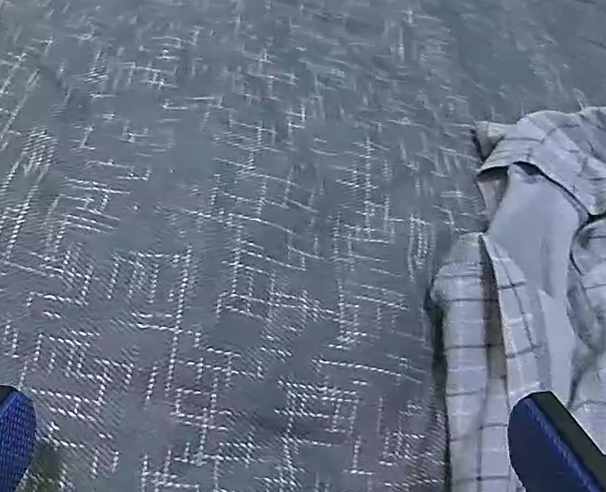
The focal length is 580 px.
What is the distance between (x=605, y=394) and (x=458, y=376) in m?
0.048

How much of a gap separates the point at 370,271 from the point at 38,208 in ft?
0.363

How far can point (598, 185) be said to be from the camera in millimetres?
221

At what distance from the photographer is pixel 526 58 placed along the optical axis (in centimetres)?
34.6

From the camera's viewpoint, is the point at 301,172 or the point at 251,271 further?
the point at 301,172

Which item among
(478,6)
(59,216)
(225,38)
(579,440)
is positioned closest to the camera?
(579,440)

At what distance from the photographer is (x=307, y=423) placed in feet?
0.531

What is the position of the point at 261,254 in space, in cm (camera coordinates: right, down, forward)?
(-1.3, 0.3, 18.5)

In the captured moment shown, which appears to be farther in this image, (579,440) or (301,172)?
(301,172)

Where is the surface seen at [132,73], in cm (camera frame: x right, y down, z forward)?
(-6.5, -6.5, 20.7)

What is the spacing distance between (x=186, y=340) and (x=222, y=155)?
0.072 m

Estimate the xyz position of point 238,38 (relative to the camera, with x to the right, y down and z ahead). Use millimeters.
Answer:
(-28, -91, 242)

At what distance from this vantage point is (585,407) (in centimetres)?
15.5

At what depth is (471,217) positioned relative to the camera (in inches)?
9.12

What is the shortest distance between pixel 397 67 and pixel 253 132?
103 millimetres

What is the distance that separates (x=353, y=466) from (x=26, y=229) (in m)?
0.118

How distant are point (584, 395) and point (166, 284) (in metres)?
0.131

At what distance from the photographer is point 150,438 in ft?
0.469

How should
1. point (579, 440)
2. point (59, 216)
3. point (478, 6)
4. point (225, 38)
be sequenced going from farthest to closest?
point (478, 6), point (225, 38), point (59, 216), point (579, 440)

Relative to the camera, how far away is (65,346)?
14.6cm

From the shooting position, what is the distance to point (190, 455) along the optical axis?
0.144 metres

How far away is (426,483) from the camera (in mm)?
164
